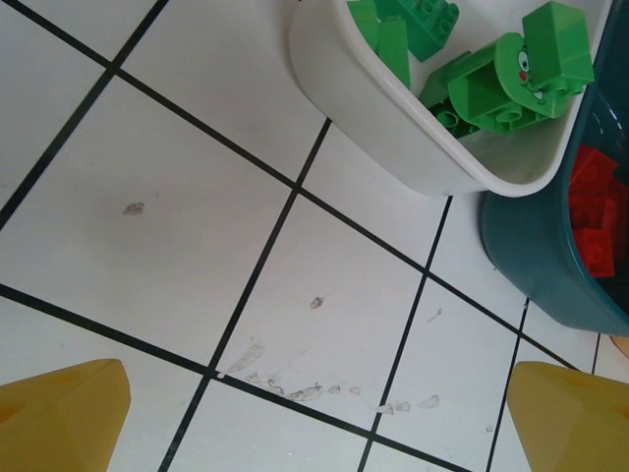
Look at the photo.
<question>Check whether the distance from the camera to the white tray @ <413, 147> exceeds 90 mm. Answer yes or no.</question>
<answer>Yes.</answer>
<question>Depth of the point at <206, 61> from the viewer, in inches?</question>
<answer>I'd say 7.4 in.</answer>
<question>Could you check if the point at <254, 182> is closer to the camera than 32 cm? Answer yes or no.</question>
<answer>Yes.</answer>
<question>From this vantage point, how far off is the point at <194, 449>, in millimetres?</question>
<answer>Close to 169 mm.</answer>
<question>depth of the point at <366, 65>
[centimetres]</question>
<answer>15.4 cm, roughly.</answer>
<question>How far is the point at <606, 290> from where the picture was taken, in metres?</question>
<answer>About 0.307 m from the camera.</answer>
